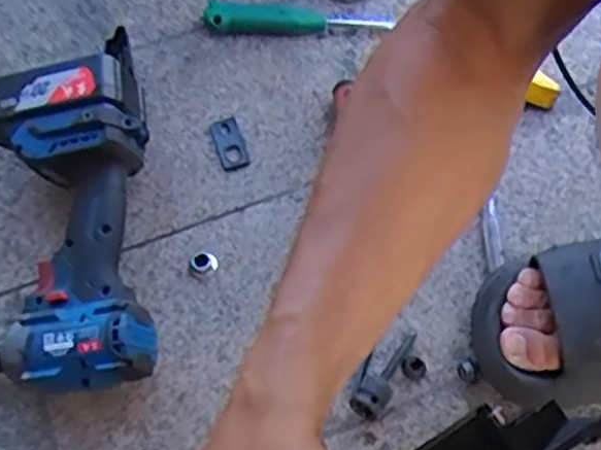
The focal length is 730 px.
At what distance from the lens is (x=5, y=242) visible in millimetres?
611

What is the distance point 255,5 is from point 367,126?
40.0 cm

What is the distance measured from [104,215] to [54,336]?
94 millimetres

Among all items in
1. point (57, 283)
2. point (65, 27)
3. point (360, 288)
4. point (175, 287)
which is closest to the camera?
point (360, 288)

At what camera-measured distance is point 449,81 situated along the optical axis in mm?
347

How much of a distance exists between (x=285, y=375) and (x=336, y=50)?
1.470 ft

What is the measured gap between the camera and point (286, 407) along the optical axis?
0.30 meters

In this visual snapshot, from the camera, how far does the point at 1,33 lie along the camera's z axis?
687mm

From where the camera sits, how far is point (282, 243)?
615 millimetres

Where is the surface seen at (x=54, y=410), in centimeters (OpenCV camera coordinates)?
(-18.6, 14.0, 55.1)

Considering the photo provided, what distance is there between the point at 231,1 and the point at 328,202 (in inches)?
16.59

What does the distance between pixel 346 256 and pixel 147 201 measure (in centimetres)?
33.5

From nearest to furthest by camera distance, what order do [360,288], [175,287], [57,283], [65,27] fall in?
[360,288], [57,283], [175,287], [65,27]

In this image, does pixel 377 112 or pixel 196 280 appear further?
pixel 196 280

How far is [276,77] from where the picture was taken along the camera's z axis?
68.1cm

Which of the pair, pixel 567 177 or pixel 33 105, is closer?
pixel 33 105

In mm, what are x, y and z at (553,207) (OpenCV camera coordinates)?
(214, -15, 622)

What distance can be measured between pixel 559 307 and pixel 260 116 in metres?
0.30

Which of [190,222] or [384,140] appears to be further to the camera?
[190,222]

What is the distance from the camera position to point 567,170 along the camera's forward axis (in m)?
0.63

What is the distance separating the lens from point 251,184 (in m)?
0.63

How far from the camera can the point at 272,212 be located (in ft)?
2.05

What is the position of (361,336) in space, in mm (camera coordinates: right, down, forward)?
(27, 50, 330)
